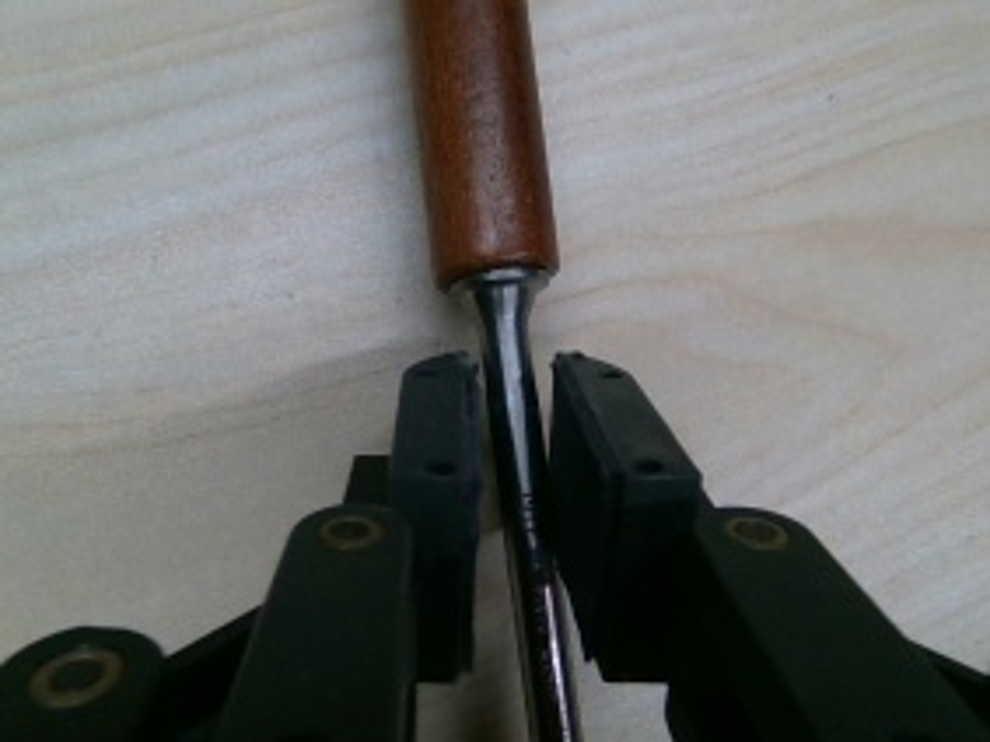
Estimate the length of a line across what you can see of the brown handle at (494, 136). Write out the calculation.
Physical span ≈ 1.5 cm
Edges: (423, 145), (541, 131)
Apparent span = √((541 − 423)² + (145 − 131)²) = 119 px
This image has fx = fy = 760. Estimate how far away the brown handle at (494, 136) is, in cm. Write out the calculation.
Distance from the camera = focal length × physical span / apparent span = 760 × 1.5 / 119 = 9.6 cm
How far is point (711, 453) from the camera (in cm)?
12.0
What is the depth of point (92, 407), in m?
0.110
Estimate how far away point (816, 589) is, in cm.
6.6
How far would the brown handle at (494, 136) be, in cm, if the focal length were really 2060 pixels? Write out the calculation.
Distance from the camera = focal length × physical span / apparent span = 2060 × 1.5 / 119 = 26.0 cm
